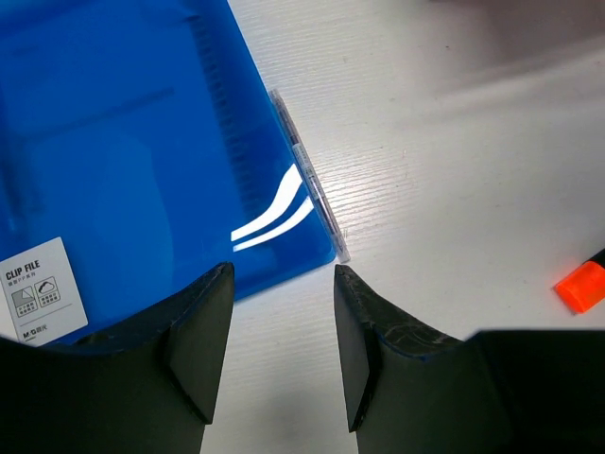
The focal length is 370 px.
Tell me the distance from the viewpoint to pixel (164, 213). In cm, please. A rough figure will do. 28 cm
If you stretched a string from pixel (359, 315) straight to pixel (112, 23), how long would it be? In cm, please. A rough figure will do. 33 cm
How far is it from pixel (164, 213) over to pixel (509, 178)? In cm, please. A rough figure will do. 28 cm
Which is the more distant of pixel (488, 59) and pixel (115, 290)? pixel (488, 59)
